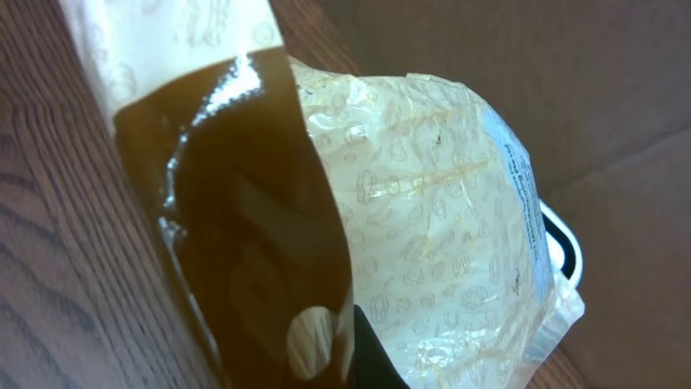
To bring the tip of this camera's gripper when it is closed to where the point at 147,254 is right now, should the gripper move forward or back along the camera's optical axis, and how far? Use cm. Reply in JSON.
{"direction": "forward", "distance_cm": 10.3}

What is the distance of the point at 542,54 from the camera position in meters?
0.209

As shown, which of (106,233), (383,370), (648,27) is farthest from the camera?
(106,233)

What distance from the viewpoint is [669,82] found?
0.169 meters

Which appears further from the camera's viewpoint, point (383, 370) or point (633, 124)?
point (633, 124)

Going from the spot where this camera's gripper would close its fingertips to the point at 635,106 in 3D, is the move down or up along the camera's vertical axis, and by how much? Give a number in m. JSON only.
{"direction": "up", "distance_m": 0.080}

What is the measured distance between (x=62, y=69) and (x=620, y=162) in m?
0.347

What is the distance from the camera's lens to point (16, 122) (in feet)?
0.666

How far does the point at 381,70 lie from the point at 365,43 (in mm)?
31

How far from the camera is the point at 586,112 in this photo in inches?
7.93

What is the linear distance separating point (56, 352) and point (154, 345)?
4.2 cm

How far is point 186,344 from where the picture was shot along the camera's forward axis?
18.6cm

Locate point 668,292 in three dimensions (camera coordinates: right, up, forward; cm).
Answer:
(18.9, -5.7, 20.1)

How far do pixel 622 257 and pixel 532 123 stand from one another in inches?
3.89

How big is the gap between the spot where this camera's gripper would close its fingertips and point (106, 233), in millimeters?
167

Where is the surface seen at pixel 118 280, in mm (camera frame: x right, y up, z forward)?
(-121, -47, 188)

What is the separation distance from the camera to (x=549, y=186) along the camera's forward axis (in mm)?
235

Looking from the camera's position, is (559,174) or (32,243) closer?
(32,243)

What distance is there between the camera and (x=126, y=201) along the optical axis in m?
0.206

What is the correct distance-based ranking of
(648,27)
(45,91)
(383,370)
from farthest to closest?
(45,91) → (648,27) → (383,370)

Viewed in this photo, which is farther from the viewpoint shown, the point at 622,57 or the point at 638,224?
the point at 638,224

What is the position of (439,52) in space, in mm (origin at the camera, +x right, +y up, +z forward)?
(74, 107, 266)

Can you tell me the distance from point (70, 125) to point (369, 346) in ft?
0.771

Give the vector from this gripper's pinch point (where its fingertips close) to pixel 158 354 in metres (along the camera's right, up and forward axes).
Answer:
(-0.095, -0.049, 0.085)

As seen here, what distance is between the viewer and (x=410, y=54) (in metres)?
0.290

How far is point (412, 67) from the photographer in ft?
0.958

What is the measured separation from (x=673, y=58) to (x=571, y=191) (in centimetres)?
8.6
